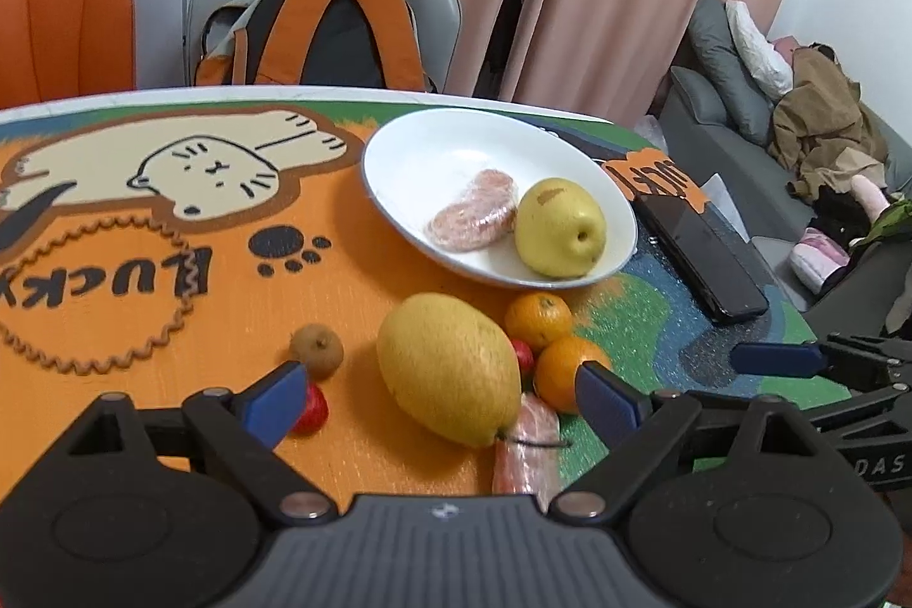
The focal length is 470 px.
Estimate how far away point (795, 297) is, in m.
0.92
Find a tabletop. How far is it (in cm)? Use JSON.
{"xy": [132, 277], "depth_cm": 24.7}
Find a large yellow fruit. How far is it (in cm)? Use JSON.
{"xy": [449, 368], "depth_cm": 19.7}
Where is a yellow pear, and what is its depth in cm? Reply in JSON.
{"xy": [560, 229], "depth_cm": 27.7}
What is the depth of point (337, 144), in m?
0.40
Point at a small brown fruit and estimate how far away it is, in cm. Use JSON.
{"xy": [317, 349], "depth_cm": 22.2}
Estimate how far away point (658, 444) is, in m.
0.07
